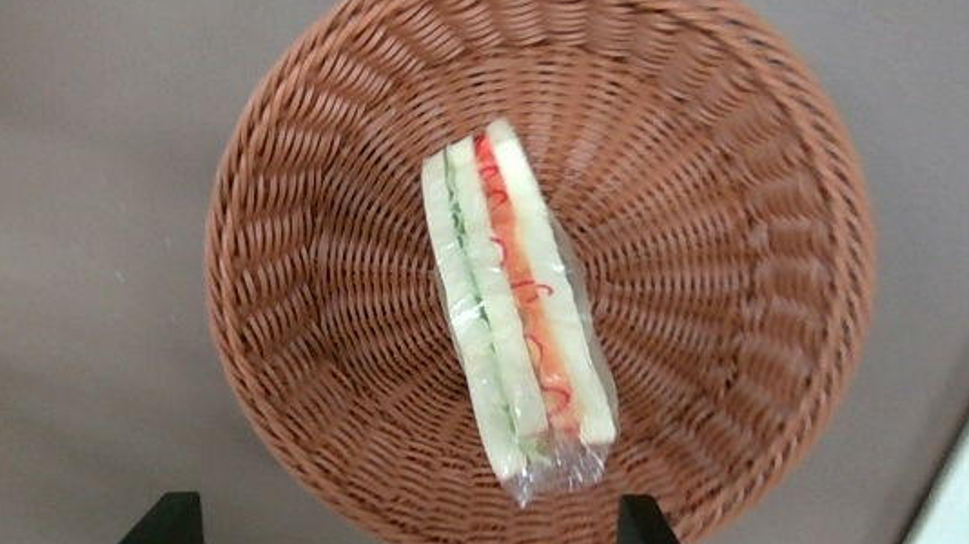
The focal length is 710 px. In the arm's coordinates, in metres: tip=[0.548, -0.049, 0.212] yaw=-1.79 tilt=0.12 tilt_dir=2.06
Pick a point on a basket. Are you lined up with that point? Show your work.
Basket: pixel (708, 189)
Where the gripper would land: (459, 347)
Error right in the picture: about 0.110 m
Error up in the picture: about 0.051 m
Picture right, in the arm's axes = (cos(yaw), sin(yaw)) = (cos(-1.79), sin(-1.79)) = (-0.217, -0.976)
Picture up, in the arm's axes = (-sin(yaw), cos(yaw)) = (0.976, -0.217)
Move = error right * picture right + error up * picture up = 0.110 * (-0.217, -0.976) + 0.051 * (0.976, -0.217) = (0.026, -0.118) m
New position = tip + move = (0.548, -0.049) + (0.026, -0.118) = (0.574, -0.167) m
Length of the move = sqrt(0.026^2 + (-0.118)^2) = 0.121 m
Lined up (within 0.02 m)? 0.121 >= 0.02, so no
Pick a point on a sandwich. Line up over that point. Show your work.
Sandwich: pixel (516, 309)
Where the gripper would land: (459, 347)
Error right in the picture: about 0.021 m
Error up in the picture: about 0.014 m
Picture right, in the arm's axes = (cos(yaw), sin(yaw)) = (cos(-1.79), sin(-1.79)) = (-0.217, -0.976)
Picture up, in the arm's axes = (-sin(yaw), cos(yaw)) = (0.976, -0.217)
Move = error right * picture right + error up * picture up = 0.021 * (-0.217, -0.976) + 0.014 * (0.976, -0.217) = (0.009, -0.024) m
New position = tip + move = (0.548, -0.049) + (0.009, -0.024) = (0.557, -0.073) m
Length of the move = sqrt(0.009^2 + (-0.024)^2) = 0.026 m
Lined up already (within 0.02 m)? 0.026 >= 0.02, so no
